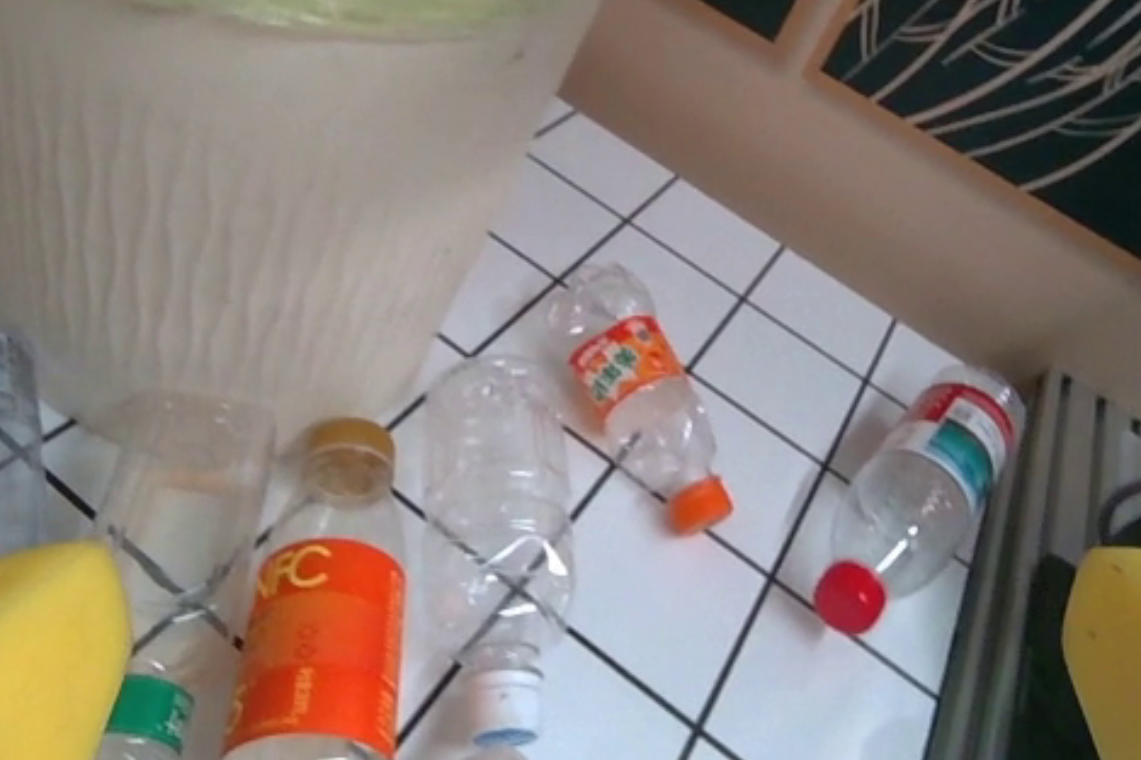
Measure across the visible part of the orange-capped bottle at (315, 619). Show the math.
Physical size ≈ 5.4 cm
Opposite edges: (251, 615), (402, 625)
Apparent size = √((402 - 251)² + (625 - 615)²) = 151 px
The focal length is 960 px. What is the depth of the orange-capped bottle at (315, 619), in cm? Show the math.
Depth = focal length · physical size / apparent size = 960 · 5.4 / 151 = 34.3 cm
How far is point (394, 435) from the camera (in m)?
0.486
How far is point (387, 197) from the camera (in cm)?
34.7
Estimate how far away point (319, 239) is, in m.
0.350
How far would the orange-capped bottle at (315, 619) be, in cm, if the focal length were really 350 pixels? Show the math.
Depth = focal length · physical size / apparent size = 350 · 5.4 / 151 = 12.5 cm
